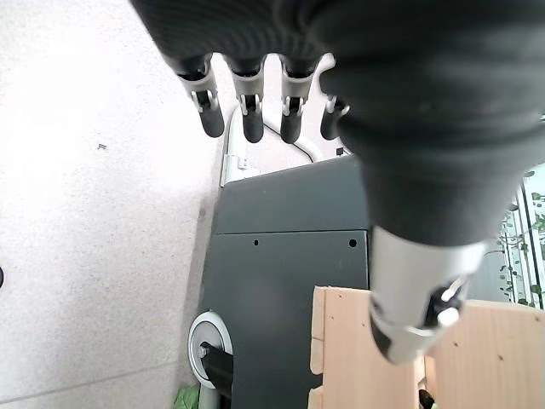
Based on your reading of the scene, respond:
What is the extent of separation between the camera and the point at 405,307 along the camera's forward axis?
7.4cm

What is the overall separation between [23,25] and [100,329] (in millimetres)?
554

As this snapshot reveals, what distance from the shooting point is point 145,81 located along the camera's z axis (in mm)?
606

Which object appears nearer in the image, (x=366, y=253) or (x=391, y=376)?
(x=391, y=376)

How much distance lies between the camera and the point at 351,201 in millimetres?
401

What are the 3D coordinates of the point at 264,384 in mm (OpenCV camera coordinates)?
(-21, 258, 417)

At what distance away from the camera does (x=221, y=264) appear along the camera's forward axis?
1.859 feet

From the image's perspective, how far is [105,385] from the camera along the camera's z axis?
0.480m

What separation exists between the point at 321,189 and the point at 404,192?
1.275 feet

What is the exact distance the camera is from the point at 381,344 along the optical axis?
0.303 ft

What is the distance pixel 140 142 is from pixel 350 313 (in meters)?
0.575

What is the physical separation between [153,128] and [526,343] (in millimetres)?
681

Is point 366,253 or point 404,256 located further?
point 366,253

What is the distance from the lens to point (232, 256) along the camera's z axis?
0.549 metres

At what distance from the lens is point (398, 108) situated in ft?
0.165

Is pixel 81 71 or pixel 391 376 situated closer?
pixel 391 376

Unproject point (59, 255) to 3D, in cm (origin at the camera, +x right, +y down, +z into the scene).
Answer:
(-37.5, 6.1, 45.8)
